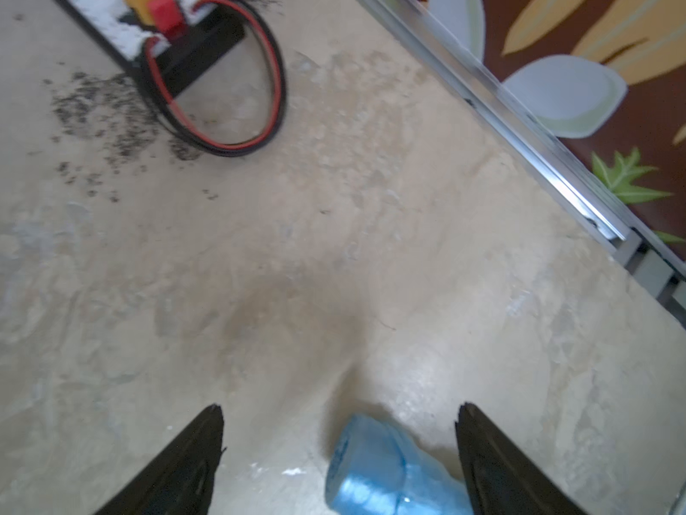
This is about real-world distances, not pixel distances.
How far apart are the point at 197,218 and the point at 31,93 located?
0.366 ft

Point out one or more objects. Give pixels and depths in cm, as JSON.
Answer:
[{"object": "aluminium rail", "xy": [552, 146], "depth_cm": 21.6}, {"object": "loose roll", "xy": [380, 473], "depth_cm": 12.0}]

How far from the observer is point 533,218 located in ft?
0.594

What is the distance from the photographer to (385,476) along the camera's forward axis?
120mm

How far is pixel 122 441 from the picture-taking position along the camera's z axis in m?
0.139

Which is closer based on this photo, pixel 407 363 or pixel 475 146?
pixel 407 363

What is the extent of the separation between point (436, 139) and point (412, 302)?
9.6 centimetres

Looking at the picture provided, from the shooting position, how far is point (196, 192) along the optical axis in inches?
6.23

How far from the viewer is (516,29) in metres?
0.209

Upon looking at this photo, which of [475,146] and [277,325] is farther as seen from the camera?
[475,146]

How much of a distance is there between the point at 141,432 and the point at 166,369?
29 millimetres

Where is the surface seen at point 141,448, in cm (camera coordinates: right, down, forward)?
(-9.9, 8.7, 14.0)

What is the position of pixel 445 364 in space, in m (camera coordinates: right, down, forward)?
(0.057, 0.055, 0.162)

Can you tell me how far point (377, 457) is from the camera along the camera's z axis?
12.3 centimetres

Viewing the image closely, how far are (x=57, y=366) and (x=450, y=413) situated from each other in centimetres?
20.2

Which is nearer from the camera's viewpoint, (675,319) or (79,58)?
(79,58)

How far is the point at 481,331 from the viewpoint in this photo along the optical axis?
167 millimetres

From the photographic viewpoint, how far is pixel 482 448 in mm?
81
